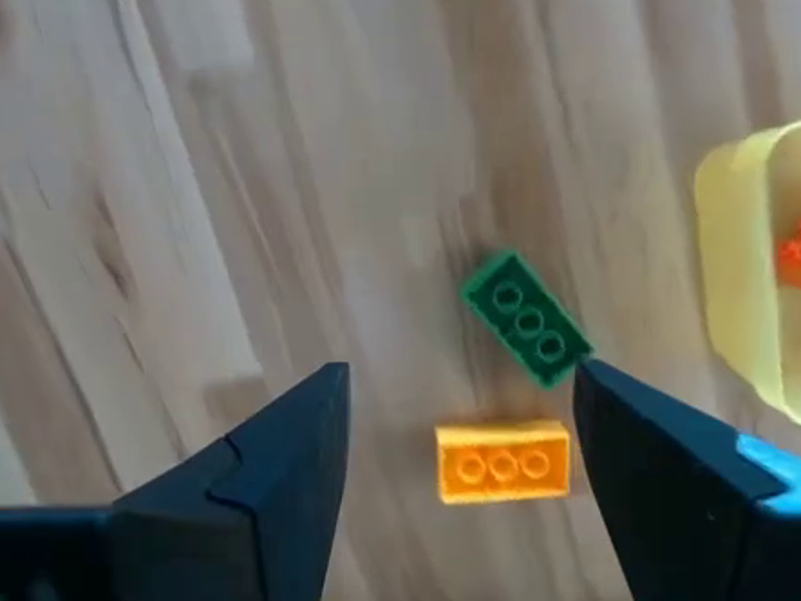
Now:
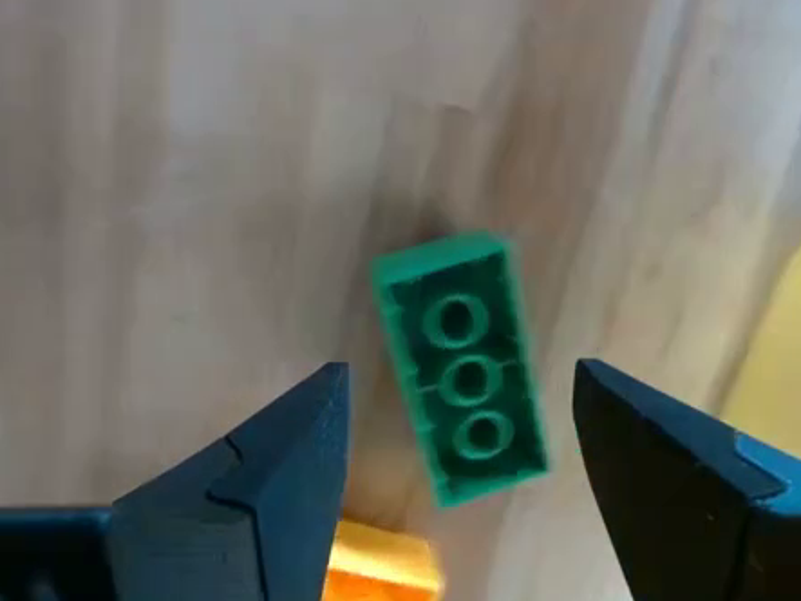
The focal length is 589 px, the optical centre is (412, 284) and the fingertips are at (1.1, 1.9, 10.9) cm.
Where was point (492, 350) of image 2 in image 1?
[534, 302]
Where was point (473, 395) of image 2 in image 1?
[535, 329]
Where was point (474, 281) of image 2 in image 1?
[509, 273]
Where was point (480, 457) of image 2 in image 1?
[553, 359]
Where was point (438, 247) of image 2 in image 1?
[486, 262]
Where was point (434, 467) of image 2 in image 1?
[533, 372]
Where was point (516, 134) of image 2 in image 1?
[499, 193]
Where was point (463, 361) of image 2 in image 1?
[521, 314]
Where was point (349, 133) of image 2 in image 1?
[422, 232]
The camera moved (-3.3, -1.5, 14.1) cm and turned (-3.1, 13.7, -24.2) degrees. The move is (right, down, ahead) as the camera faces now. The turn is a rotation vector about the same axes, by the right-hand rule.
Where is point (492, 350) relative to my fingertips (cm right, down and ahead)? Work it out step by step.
Same point in image 1: (534, 302)
Lens distortion: small
With the camera's turn undone = (534, 302) rotated by (3.1, -13.7, 24.2) degrees = (384, 289)
Disparity in x = 384 - 492 = -108 px
Pixels from centre = 384 - 412 = -28 px
Depth = (focal length * move right - pixels from centre * move ahead) / disparity = (589 * (-3.3) - (-28) * 14.1) / (-108) = (-1943.7 - (-394.8)) / (-108) = -1548.9 / (-108) = 14.3 cm
Right of the camera = (x - centre x) * depth / focal length = (492 - 412) * 14.3 / 589 = 1.9 cm
Down from the camera = (y - centre y) * depth / focal length = (350 - 284) * 14.3 / 589 = 1.6 cm
From the fingertips = (right, down, depth) - fingertips = (1.9, 1.6, 14.3) - (1.1, 1.9, 10.9) = (0.8, -0.3, 3.4) cm
Between the fingers? no
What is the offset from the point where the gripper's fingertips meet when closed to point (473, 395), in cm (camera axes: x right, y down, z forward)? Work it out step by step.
Same point in image 1: (535, 329)
Lens distortion: small
With the camera's turn undone = (535, 329) rotated by (3.1, -13.7, 24.2) degrees = (374, 314)
Disparity in x = 374 - 473 = -99 px
Pixels from centre = 374 - 412 = -38 px
Depth = (focal length * move right - pixels from centre * move ahead) / disparity = (589 * (-3.3) - (-38) * 14.1) / (-99) = (-1943.7 - (-535.8)) / (-99) = -1407.9 / (-99) = 14.2 cm
Right of the camera = (x - centre x) * depth / focal length = (473 - 412) * 14.2 / 589 = 1.5 cm
Down from the camera = (y - centre y) * depth / focal length = (395 - 284) * 14.2 / 589 = 2.7 cm
From the fingertips = (right, down, depth) - fingertips = (1.5, 2.7, 14.2) - (1.1, 1.9, 10.9) = (0.4, 0.8, 3.3) cm
Between the fingers? no
